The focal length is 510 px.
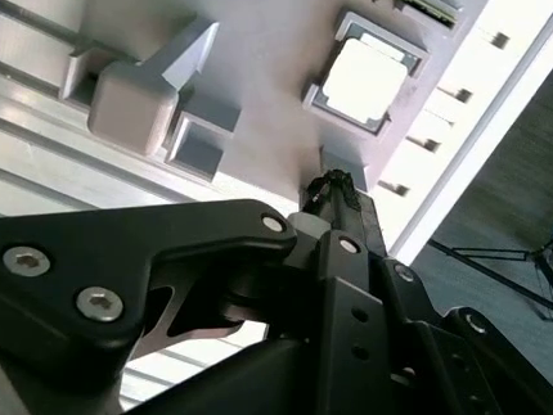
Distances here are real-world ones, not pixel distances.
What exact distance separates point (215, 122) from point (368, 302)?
23.3cm

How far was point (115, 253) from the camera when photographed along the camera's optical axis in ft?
0.285

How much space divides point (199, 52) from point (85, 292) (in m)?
0.264

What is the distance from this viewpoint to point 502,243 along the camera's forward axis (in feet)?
4.500

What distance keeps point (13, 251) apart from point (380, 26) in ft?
0.901

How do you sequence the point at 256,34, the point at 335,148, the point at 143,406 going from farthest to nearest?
1. the point at 335,148
2. the point at 256,34
3. the point at 143,406

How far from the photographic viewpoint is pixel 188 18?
0.323 meters

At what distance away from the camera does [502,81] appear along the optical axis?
33.3 cm

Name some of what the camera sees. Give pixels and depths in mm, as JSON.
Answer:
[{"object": "fixture", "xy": [247, 53], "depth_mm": 330}]

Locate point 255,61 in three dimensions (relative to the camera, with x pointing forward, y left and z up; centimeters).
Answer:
(33.2, 1.3, 9.3)

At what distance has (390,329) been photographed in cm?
10.9

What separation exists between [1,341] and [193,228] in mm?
40

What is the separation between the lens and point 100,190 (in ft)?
1.285

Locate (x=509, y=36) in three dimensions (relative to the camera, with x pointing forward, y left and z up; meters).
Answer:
(0.319, -0.148, 0.108)

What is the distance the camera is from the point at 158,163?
37.9cm

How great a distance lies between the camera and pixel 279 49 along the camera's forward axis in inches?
12.87

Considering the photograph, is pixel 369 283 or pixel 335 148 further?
pixel 335 148

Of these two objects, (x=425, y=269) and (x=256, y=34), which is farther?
(x=425, y=269)
